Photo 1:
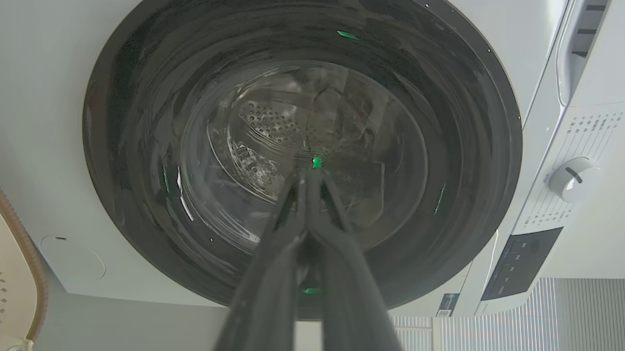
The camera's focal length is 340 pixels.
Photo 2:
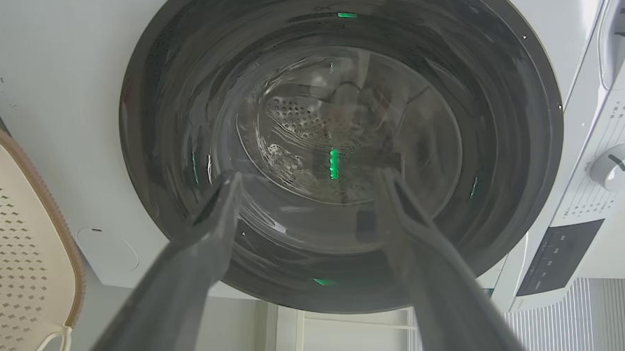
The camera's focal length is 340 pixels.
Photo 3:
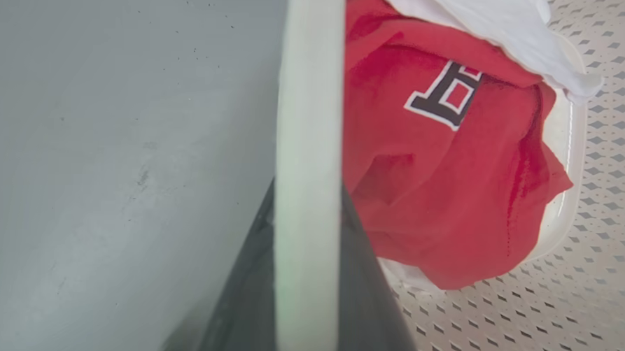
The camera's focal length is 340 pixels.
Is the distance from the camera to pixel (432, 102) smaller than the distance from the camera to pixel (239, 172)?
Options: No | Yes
Yes
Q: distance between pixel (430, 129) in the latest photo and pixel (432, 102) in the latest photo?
15 millimeters
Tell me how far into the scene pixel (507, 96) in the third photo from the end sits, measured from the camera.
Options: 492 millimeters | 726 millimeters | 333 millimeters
333 millimeters
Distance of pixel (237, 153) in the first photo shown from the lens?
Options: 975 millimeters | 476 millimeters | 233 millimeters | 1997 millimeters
476 millimeters
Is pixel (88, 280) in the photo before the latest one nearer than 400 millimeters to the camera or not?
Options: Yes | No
No
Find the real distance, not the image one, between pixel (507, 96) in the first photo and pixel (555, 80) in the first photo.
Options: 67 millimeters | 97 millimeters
97 millimeters
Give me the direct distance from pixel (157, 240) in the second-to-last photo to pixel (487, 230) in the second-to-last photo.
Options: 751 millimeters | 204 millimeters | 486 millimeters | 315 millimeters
486 millimeters
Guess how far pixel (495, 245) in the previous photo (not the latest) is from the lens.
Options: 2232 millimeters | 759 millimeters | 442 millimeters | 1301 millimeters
442 millimeters
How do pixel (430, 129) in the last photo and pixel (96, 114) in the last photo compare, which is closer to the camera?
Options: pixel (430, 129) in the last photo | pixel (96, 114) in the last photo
pixel (430, 129) in the last photo
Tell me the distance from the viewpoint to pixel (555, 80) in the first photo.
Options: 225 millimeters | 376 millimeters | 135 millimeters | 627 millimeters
376 millimeters
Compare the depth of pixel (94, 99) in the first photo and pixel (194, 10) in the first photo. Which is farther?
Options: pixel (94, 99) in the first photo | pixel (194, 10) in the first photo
pixel (94, 99) in the first photo
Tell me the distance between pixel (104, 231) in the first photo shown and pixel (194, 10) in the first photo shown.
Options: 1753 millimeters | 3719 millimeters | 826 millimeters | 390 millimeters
390 millimeters
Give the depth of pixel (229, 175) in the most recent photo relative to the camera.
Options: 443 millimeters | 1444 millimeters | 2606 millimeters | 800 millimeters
443 millimeters
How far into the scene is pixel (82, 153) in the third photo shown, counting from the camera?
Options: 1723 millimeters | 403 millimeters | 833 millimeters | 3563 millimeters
403 millimeters
